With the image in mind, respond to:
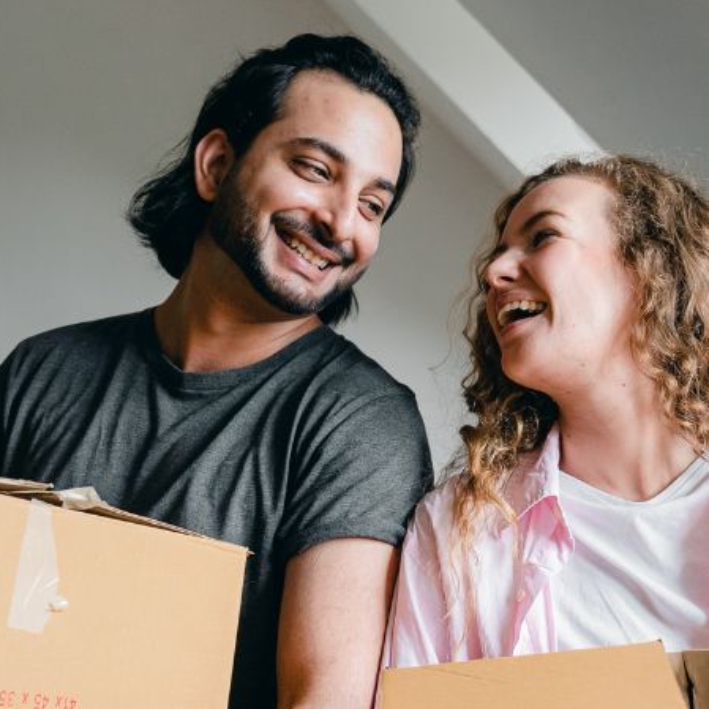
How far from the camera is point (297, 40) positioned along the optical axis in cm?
134

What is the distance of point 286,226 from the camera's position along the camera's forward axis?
1.21 metres

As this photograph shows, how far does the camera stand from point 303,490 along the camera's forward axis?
1.06 metres

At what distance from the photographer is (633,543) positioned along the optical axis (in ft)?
3.38

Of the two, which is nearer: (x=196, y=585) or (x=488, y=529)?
(x=196, y=585)

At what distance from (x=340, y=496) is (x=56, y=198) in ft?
6.56

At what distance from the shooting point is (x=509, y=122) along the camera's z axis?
8.25 feet

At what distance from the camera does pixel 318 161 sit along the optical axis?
1.23 m

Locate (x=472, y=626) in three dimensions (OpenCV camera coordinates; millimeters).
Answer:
(104, 238, 998)

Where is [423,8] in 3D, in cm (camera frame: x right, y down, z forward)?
(16, -77, 264)

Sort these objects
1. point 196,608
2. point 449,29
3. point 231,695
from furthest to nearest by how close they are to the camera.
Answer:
point 449,29 → point 231,695 → point 196,608

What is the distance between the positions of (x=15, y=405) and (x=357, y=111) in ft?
1.58

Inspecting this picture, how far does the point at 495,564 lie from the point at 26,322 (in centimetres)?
203

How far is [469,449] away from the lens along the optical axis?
1.16 metres

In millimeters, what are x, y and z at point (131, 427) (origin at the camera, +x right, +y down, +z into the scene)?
(-222, 74, 1181)

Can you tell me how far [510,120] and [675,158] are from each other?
786mm

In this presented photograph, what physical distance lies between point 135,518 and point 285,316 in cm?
40

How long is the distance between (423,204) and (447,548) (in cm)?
187

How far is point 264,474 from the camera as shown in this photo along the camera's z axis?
109 centimetres

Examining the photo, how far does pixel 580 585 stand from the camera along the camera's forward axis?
1020 millimetres

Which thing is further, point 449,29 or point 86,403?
point 449,29

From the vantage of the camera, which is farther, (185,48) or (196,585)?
(185,48)

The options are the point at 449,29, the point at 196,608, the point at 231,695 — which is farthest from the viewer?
the point at 449,29
